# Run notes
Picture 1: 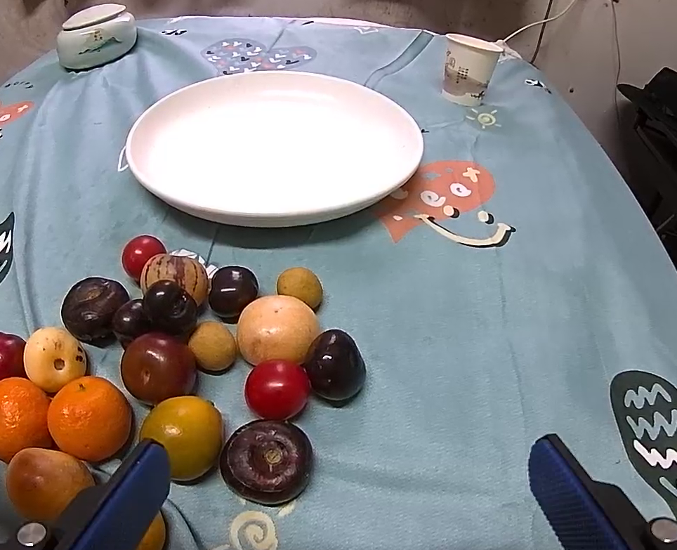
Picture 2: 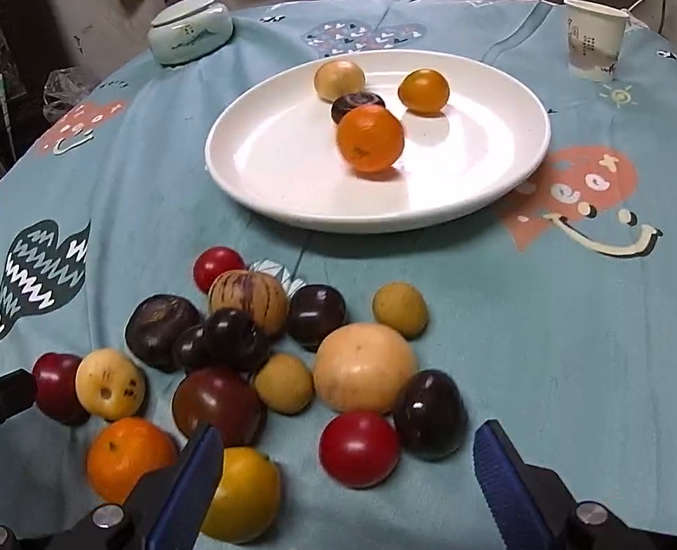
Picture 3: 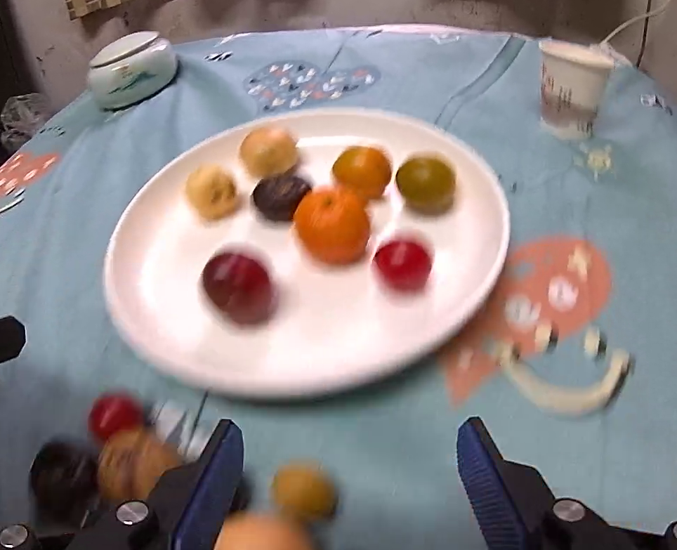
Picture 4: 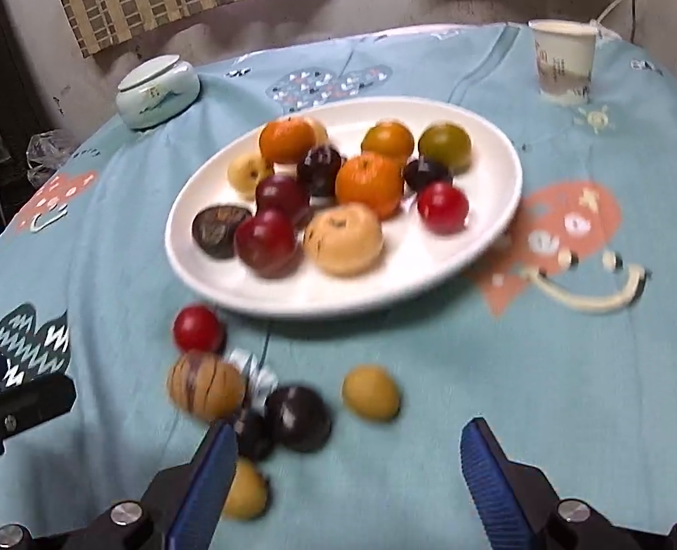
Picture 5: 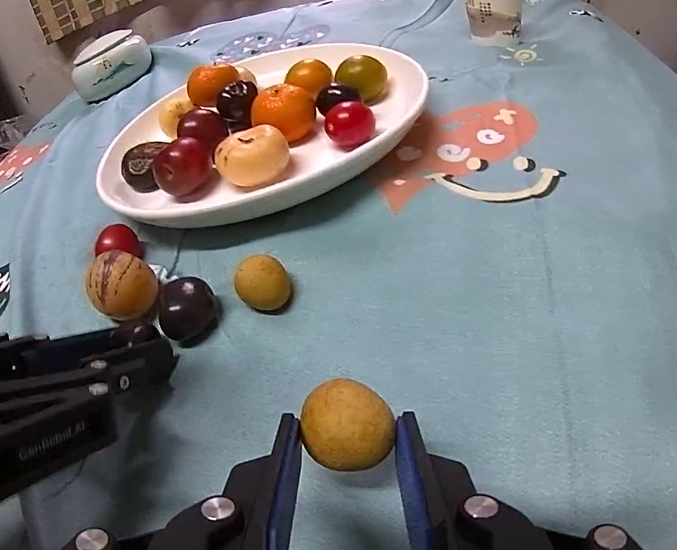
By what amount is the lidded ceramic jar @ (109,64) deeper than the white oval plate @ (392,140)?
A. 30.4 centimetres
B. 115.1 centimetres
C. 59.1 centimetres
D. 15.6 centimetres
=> A
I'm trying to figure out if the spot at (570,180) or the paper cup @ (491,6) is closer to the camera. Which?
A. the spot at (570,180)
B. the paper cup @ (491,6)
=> A
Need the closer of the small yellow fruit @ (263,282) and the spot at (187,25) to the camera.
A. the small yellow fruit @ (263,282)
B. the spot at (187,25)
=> A
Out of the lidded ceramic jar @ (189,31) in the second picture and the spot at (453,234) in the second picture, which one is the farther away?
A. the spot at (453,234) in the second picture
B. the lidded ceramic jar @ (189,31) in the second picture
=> B
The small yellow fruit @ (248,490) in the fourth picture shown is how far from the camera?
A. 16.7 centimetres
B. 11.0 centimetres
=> A
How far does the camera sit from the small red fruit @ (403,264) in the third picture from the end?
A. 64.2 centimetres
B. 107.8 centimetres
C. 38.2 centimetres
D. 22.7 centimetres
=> D
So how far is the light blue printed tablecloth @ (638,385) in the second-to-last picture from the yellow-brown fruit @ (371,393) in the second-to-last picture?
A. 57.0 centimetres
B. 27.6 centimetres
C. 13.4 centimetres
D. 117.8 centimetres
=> C
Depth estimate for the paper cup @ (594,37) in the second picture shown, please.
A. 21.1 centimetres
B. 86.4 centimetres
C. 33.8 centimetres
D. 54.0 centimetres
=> C
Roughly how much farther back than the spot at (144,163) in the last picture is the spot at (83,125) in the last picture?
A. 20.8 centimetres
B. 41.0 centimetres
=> A
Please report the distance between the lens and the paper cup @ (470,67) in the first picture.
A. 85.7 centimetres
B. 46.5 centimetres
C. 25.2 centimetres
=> B
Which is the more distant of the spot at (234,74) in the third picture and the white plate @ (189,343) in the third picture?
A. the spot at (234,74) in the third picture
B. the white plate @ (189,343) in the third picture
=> A
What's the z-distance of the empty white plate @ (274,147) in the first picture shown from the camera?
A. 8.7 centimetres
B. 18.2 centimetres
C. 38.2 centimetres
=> C
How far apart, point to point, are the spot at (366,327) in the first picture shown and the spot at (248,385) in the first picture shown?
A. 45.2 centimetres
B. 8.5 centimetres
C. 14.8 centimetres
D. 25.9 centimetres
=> B
